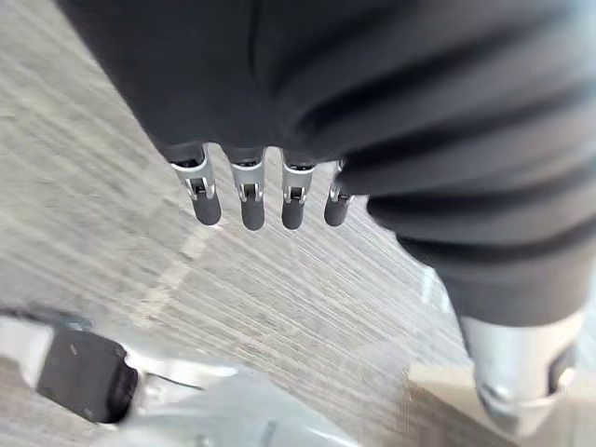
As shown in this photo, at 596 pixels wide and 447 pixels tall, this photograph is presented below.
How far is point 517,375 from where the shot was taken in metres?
0.12

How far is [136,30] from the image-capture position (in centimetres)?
6.6

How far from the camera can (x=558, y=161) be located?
0.06 metres

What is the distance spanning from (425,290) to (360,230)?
37.6cm

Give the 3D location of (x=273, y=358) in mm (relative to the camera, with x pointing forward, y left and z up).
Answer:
(693, 76, -298)

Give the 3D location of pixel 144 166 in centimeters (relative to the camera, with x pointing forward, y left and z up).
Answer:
(67.4, 37.4, 15.7)

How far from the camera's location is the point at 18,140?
555 millimetres

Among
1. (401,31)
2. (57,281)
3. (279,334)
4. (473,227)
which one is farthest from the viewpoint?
(279,334)

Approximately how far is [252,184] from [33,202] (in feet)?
2.00

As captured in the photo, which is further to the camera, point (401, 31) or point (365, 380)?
point (365, 380)

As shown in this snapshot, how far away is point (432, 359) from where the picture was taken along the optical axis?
1.03 metres

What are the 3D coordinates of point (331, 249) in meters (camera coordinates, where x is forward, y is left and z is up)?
(0.924, -0.086, -0.050)

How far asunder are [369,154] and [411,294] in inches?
43.35

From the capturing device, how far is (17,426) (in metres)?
0.42

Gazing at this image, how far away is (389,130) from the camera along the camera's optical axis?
0.07 metres

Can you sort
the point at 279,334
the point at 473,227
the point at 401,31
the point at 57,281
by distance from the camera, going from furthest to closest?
1. the point at 279,334
2. the point at 57,281
3. the point at 473,227
4. the point at 401,31

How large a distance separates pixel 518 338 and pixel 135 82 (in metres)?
0.15

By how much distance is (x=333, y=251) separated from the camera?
925 mm

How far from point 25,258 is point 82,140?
269 mm

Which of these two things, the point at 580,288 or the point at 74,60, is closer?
the point at 580,288

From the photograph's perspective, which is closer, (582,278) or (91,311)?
(582,278)

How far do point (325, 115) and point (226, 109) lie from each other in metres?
0.03

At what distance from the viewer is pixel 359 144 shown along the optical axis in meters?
0.07
